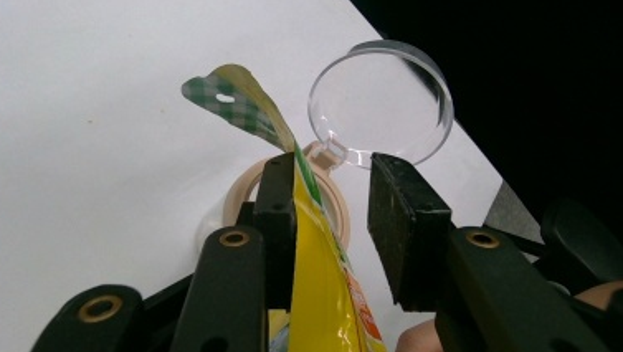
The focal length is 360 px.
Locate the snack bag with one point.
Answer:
[313, 270]

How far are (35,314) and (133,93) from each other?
0.565 feet

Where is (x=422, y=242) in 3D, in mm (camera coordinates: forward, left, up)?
(79, -24, -15)

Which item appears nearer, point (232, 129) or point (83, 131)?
point (83, 131)

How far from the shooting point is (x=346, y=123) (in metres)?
0.217

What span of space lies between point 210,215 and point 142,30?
0.581 feet

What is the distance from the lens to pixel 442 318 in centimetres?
7.9

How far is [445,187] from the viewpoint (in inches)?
17.01

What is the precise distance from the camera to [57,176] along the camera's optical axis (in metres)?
0.239

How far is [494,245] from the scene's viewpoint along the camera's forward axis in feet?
0.240

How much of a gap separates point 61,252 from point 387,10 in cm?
55.4

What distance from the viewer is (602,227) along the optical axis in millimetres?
434

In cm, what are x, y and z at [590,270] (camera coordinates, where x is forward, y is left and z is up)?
(38.9, -29.7, -10.0)

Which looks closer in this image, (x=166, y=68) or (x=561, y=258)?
(x=166, y=68)

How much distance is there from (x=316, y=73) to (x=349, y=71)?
215 mm

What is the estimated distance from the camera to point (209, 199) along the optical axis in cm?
28.7

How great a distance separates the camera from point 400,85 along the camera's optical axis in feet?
0.627

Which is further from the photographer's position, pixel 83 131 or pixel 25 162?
pixel 83 131
